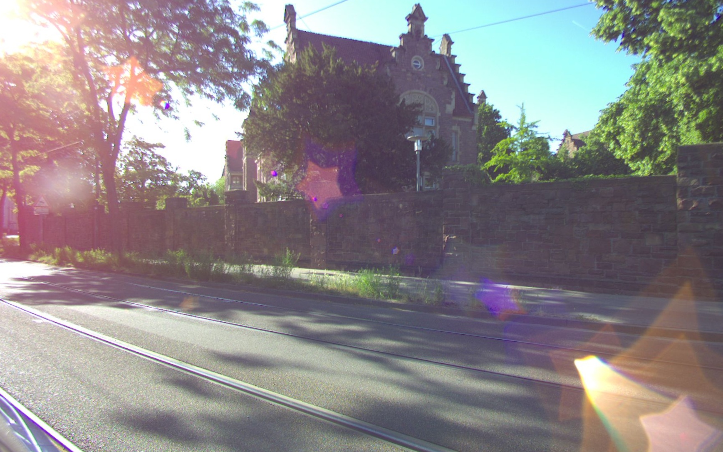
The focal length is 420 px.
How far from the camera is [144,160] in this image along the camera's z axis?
1787 inches

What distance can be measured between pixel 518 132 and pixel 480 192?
37311 millimetres

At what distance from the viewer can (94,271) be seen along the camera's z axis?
15416 mm

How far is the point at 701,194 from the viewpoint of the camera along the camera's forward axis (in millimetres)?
7596

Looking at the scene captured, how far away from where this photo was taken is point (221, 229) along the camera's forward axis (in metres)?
16.8

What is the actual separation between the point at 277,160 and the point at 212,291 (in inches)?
425

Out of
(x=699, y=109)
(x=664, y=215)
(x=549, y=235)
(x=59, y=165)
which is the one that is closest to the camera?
(x=664, y=215)

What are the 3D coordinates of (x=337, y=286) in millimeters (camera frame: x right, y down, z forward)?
(-524, 1325, 9289)

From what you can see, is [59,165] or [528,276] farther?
[59,165]

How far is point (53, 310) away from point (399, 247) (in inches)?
314

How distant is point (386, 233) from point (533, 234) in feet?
13.1

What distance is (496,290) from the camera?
8.97 metres

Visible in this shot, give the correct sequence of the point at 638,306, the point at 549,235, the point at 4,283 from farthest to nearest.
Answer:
1. the point at 4,283
2. the point at 549,235
3. the point at 638,306

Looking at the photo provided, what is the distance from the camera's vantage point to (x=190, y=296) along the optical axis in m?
11.6

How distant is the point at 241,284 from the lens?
10.6 meters

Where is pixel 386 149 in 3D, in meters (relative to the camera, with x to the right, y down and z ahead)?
(1.02, -3.07, 17.10)

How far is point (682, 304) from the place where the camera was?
7.36 meters

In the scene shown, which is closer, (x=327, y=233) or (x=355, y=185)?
(x=327, y=233)

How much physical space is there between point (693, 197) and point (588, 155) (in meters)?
71.9

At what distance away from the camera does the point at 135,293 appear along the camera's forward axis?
399 inches

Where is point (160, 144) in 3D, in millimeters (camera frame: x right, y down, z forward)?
(-22083, -8673, 45105)

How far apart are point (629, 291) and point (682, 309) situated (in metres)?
1.44

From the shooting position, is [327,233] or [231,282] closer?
[231,282]
